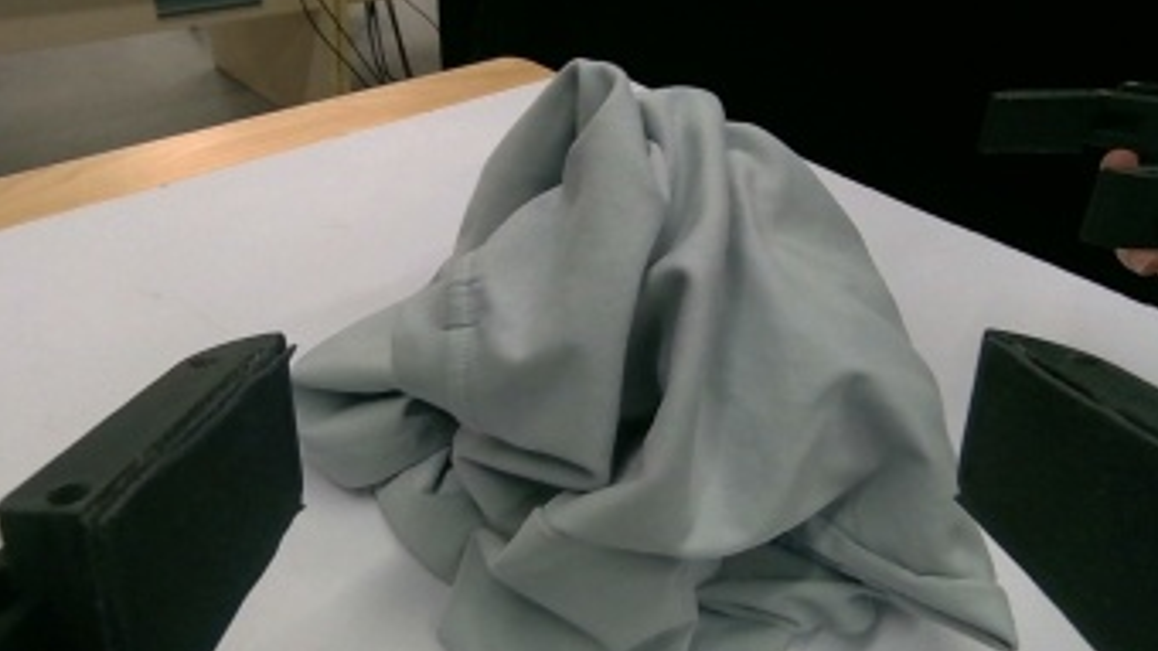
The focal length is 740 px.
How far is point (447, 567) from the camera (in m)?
0.256
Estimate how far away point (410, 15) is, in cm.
188.2
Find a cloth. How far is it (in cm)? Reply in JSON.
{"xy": [665, 407], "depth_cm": 19.9}
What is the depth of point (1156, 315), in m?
0.452
